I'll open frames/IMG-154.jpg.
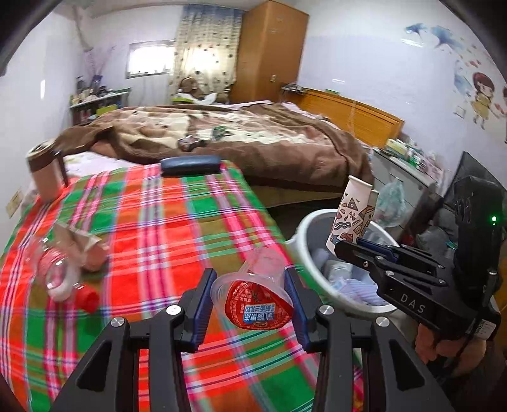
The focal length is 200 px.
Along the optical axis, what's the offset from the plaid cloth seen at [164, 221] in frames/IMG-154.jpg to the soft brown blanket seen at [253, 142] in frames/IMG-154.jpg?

51.4cm

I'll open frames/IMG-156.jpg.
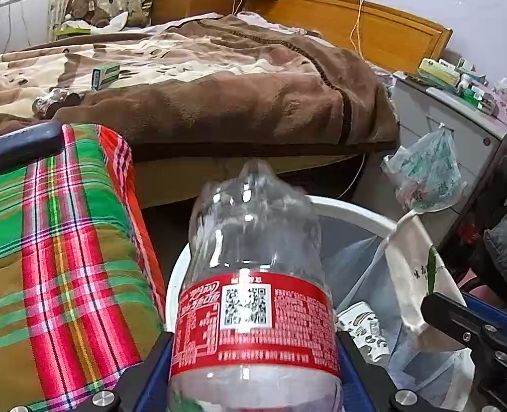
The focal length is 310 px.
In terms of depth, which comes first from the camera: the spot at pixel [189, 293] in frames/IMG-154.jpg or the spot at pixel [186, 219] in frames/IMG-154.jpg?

the spot at pixel [189, 293] in frames/IMG-154.jpg

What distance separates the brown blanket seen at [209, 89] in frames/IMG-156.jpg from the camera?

66.3cm

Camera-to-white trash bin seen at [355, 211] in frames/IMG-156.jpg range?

28.9cm

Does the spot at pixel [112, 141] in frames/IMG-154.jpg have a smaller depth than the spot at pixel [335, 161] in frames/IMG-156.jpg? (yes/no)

yes

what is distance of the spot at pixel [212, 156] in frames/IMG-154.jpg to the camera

45.5cm

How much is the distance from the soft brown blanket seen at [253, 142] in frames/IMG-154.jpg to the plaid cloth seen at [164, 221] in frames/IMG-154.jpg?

63.8cm

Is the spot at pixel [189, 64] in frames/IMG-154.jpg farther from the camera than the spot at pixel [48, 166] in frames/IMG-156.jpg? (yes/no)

yes

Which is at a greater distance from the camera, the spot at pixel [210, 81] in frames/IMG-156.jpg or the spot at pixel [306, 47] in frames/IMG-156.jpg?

the spot at pixel [306, 47] in frames/IMG-156.jpg

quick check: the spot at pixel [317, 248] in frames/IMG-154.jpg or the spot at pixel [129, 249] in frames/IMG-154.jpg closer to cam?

the spot at pixel [129, 249] in frames/IMG-154.jpg

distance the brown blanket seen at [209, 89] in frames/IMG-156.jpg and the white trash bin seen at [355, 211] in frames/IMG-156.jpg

50.0cm

